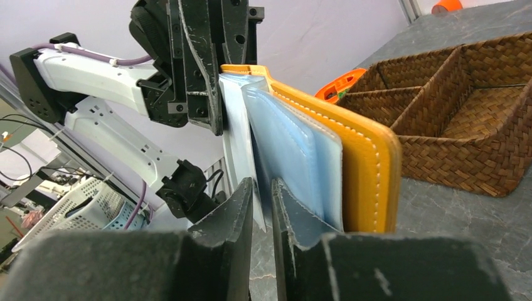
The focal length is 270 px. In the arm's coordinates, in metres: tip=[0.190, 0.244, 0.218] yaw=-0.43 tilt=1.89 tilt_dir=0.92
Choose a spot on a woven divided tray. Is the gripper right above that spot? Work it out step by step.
Woven divided tray: at (455, 106)
Going straight down, the gripper lands at: (261, 181)
Gap right in the image ≈ 0.204 m
Gap up in the image ≈ 0.252 m
Image right, in the arm's axes = (cos(yaw), sin(yaw)) = (cos(-0.43), sin(-0.43)) = (0.909, -0.417)
Image up, in the arm's axes = (-sin(yaw), cos(yaw)) = (0.417, 0.909)
Move = gap right * image right + gap up * image up = 0.204 * (0.909, -0.417) + 0.252 * (0.417, 0.909) = (0.291, 0.144) m
New position = tip + move = (0.190, 0.244) + (0.291, 0.144) = (0.481, 0.388) m
Length of the move = sqrt(0.291^2 + 0.144^2) = 0.325 m
Lined up (within 0.02 m)? 0.325 >= 0.02, so no
